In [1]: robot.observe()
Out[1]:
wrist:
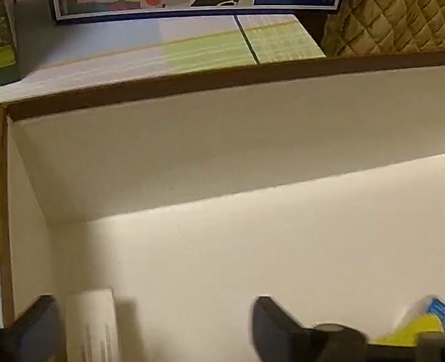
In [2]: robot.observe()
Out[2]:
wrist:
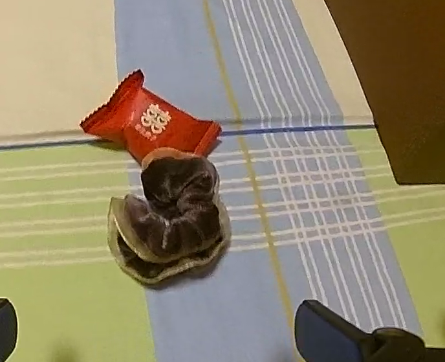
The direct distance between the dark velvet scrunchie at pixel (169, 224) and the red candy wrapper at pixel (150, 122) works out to 6.9 centimetres.
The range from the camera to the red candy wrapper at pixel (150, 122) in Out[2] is 25.8 centimetres.
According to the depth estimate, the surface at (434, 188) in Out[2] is 30.4 centimetres from the camera.
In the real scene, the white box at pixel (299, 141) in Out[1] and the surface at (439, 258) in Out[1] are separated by 13.6 centimetres, point to point.
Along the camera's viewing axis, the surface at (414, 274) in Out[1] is 30.8 centimetres out.
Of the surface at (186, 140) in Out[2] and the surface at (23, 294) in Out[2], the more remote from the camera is the surface at (186, 140) in Out[2].
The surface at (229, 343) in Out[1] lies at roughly 26.9 centimetres from the camera.
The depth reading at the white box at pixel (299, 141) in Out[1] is 29.0 centimetres.
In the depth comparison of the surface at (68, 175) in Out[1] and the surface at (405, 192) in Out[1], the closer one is the surface at (68, 175) in Out[1].
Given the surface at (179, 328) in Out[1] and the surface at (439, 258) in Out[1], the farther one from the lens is the surface at (439, 258) in Out[1].
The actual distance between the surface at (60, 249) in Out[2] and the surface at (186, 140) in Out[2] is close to 9.0 centimetres.
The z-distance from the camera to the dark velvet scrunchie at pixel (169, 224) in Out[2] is 21.5 centimetres.
